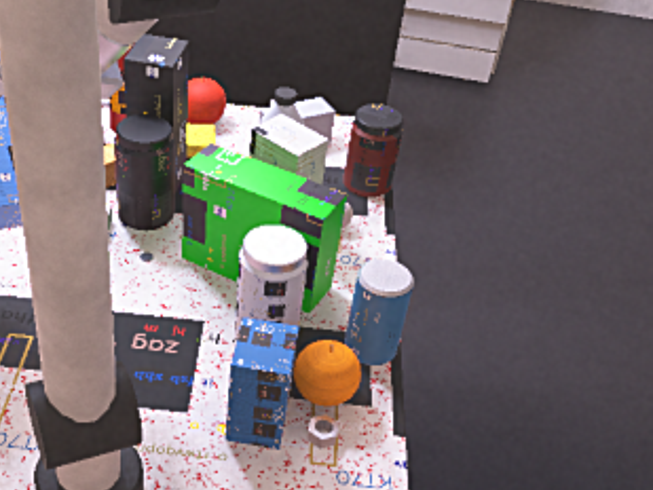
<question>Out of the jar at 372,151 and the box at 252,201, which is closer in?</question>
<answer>the box</answer>
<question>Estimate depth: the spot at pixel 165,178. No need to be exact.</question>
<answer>121 cm</answer>
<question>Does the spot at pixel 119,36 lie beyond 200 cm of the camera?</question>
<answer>no</answer>
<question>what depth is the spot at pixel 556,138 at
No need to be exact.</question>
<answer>282 cm</answer>
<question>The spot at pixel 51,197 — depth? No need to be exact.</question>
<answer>62 cm</answer>
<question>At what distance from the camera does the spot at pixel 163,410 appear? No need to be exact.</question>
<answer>100 cm</answer>
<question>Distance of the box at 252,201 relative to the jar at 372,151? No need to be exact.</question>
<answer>29 cm</answer>
